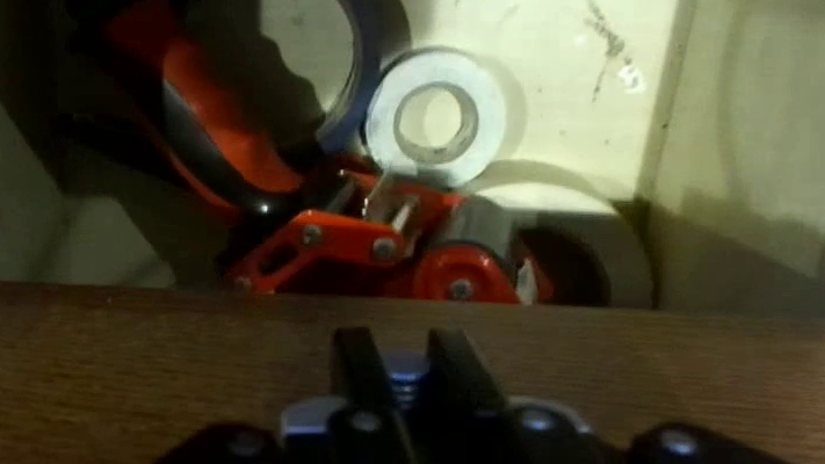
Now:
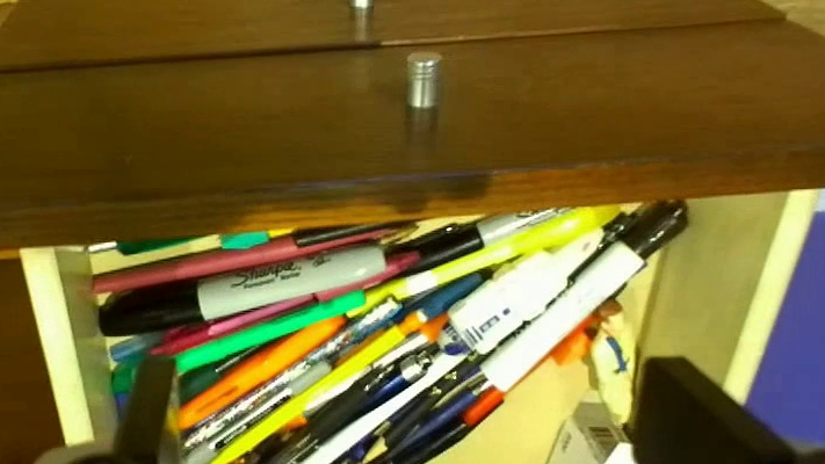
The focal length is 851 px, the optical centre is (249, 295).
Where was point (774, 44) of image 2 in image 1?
out of view
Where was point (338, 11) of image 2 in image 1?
out of view
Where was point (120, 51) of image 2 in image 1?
out of view
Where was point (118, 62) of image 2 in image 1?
out of view
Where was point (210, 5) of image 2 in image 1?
out of view
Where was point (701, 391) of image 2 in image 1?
on the gripper
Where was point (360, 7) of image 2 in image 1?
out of view
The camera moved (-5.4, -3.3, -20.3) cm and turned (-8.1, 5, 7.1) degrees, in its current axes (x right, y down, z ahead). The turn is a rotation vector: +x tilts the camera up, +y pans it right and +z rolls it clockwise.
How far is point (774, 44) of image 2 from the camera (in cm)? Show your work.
In image 1: out of view, so can't triangulate
Estimated depth: about 34.0 cm
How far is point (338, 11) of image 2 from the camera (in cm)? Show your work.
In image 1: out of view, so can't triangulate
Estimated depth: about 40.3 cm
